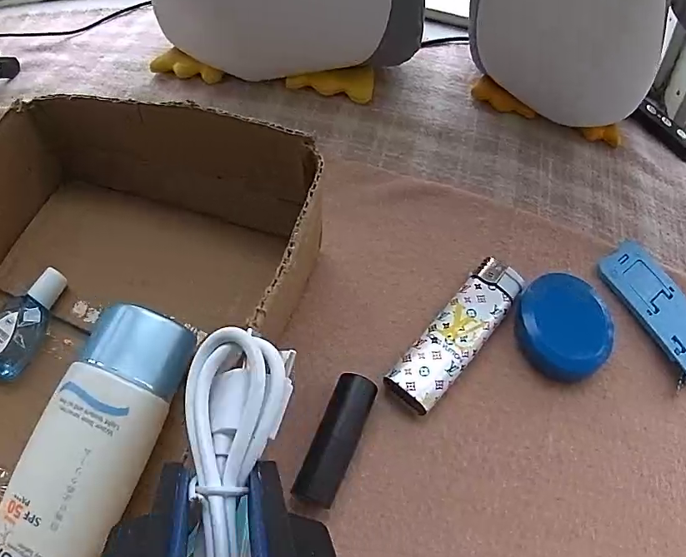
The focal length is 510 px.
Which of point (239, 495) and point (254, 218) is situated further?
point (254, 218)

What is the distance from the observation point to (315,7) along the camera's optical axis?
26.1cm

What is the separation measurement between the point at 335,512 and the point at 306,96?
0.777 feet

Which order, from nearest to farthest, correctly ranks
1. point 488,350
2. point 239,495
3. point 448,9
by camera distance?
point 239,495 < point 488,350 < point 448,9

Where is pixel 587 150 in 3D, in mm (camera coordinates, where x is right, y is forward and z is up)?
(158, 295, 83)

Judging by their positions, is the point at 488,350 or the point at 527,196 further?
the point at 527,196

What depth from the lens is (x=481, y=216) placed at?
0.844 ft

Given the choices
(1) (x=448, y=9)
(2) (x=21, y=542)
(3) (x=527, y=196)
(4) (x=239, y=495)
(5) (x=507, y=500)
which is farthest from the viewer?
(1) (x=448, y=9)

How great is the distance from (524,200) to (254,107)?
16.4cm

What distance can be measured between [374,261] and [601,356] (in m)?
0.113

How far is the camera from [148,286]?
22.1cm

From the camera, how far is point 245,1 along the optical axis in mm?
258

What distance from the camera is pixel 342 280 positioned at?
0.233 metres

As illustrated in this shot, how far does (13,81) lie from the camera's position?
1.080ft

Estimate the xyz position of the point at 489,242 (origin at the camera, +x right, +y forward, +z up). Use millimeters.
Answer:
(73, 249, 19)

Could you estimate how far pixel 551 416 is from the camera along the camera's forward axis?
205 mm

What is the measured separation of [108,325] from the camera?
17.9cm

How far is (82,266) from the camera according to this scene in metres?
0.226

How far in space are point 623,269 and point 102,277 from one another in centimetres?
26.0

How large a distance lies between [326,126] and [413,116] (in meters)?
0.053

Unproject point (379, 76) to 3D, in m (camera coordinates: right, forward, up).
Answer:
(0.029, 0.320, 0.131)

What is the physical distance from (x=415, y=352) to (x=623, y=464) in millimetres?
110

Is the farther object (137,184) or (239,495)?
(137,184)
